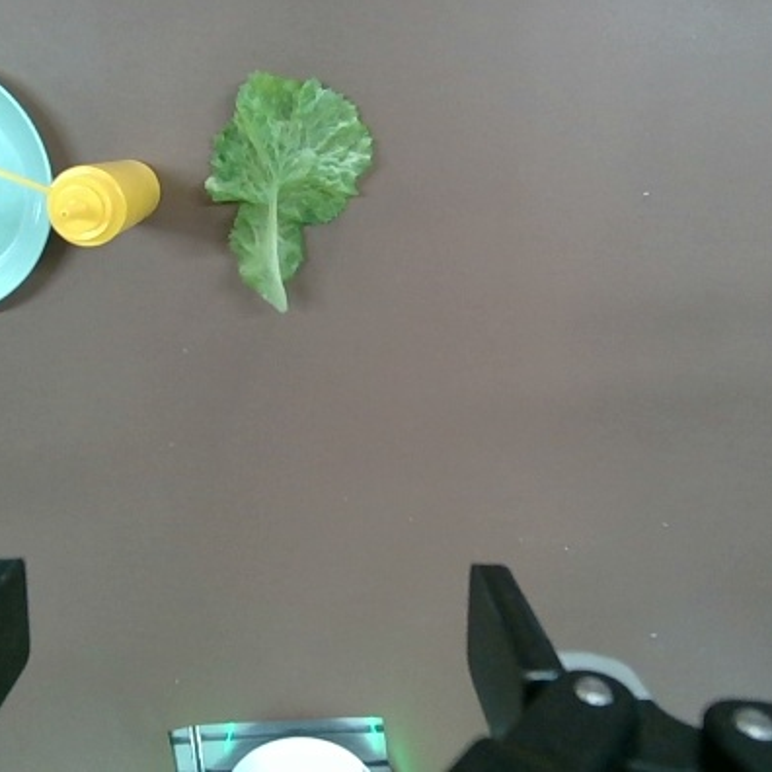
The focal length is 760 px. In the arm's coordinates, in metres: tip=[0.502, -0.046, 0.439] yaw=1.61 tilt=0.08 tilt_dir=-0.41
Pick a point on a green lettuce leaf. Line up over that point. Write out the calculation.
Green lettuce leaf: at (293, 149)
Going straight down, the gripper lands at: (305, 277)
Error right in the picture ≈ -0.007 m
Error up in the picture ≈ 0.100 m
Picture right, in the arm's axes = (cos(yaw), sin(yaw)) = (cos(1.61), sin(1.61)) = (-0.039, 0.999)
Picture up, in the arm's axes = (-sin(yaw), cos(yaw)) = (-0.999, -0.039)
Move = error right × picture right + error up × picture up = -0.007 × (-0.039, 0.999) + 0.100 × (-0.999, -0.039) = (-0.100, -0.011) m
Goal = tip + move = (0.502, -0.046) + (-0.100, -0.011) = (0.402, -0.057) m
Length of the move = √((-0.100)² + (-0.011)²) = 0.101 m
Lined up before moving (within 0.02 m)? 0.101 ≥ 0.02, so no
